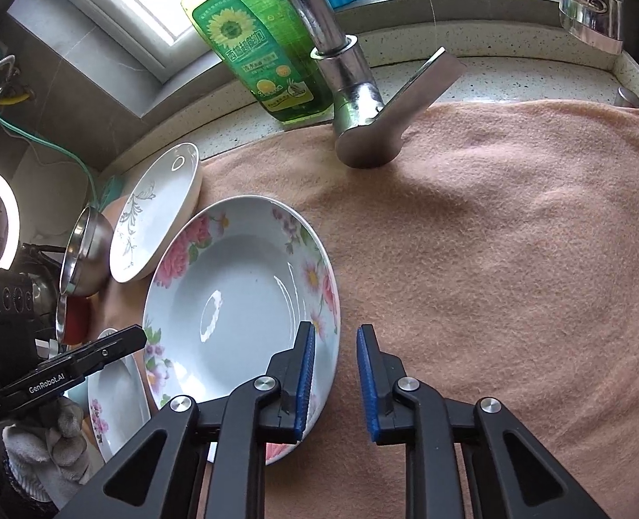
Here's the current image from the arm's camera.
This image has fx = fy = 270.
Tell me the distance from the camera to the point at column 336, row 101. In m, please. Measured from the camera, the point at column 336, row 101 is 0.182 m away.
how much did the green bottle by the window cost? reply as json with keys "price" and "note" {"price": null, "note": "can't tell the price from the photo"}
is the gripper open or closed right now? it's open
Under 0.4 m from the camera, the point at column 434, row 176? (yes/no) yes
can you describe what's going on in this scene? a black gripper is reaching over a kitchen counter covered with a pinkish-brown towel, with white flower-patterned dishes on the left. behind them there's a metal faucet-like fixture, a green bottle and a window. some metal pans and a gray-gloved hand show up along the left edge.
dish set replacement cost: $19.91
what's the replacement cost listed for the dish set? the listed replacement cost is $19.91.
Find the depth of the pink towel near column 508, row 256. In m, please. The camera sees the pink towel near column 508, row 256 at a depth of 0.123 m.
Does the point at column 313, row 75 appear deeper in the image than the point at column 419, row 334? (yes/no) yes
